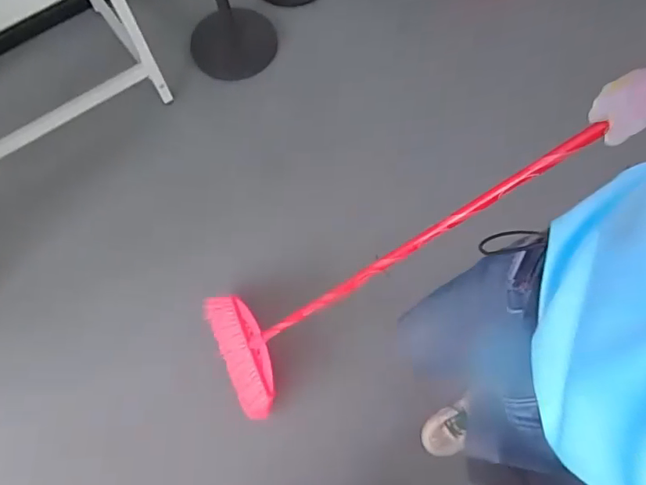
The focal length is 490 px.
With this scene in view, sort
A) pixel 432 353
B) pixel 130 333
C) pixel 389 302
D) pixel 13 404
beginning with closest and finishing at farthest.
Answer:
1. pixel 432 353
2. pixel 389 302
3. pixel 13 404
4. pixel 130 333

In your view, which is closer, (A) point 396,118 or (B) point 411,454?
(B) point 411,454

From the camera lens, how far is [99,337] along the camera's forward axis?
2.002 m

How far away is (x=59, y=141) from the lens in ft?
5.058

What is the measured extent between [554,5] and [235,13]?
104.4cm

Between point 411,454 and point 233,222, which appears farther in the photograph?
point 233,222

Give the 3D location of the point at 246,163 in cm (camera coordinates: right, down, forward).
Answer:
(-28.8, -29.7, 186.2)

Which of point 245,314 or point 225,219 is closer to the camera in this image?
point 245,314

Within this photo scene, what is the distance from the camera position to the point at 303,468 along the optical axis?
210.5 centimetres

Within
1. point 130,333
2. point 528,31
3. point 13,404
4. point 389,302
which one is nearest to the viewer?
point 389,302

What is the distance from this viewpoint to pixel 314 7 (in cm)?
171.5

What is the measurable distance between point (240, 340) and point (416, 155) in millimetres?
1066

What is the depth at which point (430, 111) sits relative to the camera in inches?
69.38

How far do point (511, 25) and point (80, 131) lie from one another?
143.1 centimetres

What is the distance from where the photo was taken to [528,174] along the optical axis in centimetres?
72.7

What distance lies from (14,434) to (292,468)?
42.58 inches

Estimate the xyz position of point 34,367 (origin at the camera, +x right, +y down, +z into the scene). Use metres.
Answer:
(-1.093, 0.473, 1.870)

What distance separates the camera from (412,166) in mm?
1958

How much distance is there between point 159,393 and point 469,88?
5.703 feet

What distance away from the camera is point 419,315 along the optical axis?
0.753 meters

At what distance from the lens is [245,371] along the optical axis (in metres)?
1.221

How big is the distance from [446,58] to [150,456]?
191.2 centimetres

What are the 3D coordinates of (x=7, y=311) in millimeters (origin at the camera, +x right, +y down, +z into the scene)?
(-1134, 249, 1772)
